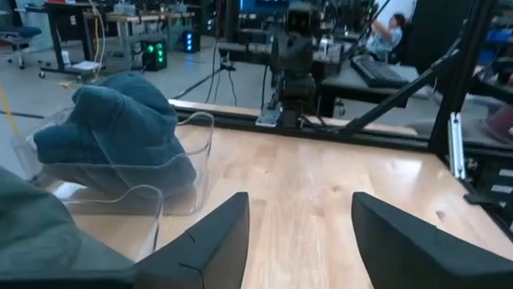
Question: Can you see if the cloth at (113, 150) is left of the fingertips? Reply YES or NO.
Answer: YES

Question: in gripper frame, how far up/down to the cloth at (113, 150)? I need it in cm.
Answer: down 8.3 centimeters

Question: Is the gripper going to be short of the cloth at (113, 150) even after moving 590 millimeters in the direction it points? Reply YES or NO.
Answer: NO

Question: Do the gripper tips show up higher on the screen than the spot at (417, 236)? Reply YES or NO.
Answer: YES

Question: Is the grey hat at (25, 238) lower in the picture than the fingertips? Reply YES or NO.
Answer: YES

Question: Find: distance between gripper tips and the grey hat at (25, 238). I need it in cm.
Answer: 25.5 centimeters

